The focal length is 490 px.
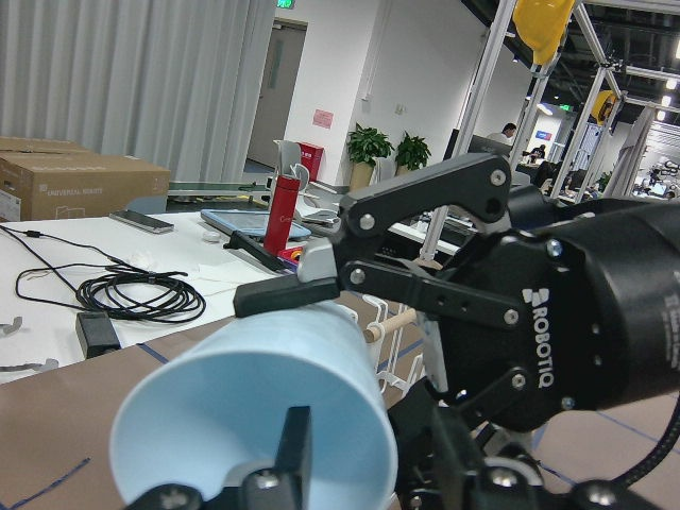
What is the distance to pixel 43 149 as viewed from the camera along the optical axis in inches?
116.38

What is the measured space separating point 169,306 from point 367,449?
2.775ft

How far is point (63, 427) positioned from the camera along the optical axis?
48.9 cm

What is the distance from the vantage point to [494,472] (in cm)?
11.5

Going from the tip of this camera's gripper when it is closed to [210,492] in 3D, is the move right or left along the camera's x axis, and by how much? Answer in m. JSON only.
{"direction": "left", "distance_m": 0.055}

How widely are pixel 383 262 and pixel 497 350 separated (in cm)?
5.6

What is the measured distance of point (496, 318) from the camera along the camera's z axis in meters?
0.179

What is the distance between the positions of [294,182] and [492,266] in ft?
3.815

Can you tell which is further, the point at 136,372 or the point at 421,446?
the point at 136,372

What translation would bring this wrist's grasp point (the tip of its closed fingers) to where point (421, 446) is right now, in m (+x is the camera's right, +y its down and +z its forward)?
(0.017, 0.015, 0.027)

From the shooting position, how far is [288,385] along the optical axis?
158 millimetres

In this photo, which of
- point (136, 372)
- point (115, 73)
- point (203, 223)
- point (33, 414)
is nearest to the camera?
point (33, 414)

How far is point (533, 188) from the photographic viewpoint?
0.876 ft

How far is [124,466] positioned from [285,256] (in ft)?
3.788

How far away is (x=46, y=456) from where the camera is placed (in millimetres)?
451

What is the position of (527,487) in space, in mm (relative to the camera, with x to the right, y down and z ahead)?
(41, 51, 109)

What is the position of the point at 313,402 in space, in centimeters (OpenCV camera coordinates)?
(-0.9, 4.7, 16.0)

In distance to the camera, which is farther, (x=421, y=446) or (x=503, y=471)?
(x=421, y=446)

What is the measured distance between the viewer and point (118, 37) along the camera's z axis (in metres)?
3.436

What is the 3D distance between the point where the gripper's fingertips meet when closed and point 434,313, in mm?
45

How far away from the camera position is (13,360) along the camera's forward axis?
67.9cm

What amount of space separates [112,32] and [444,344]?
3.931 meters

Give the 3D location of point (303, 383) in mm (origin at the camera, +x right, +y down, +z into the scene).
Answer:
(-12, 40, 155)

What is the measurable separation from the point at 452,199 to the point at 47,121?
149.07 inches

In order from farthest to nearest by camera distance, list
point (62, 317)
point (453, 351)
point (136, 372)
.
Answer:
point (62, 317), point (136, 372), point (453, 351)

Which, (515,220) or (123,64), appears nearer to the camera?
(515,220)

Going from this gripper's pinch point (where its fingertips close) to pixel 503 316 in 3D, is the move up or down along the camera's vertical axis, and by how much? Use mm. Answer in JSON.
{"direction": "up", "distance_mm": 36}
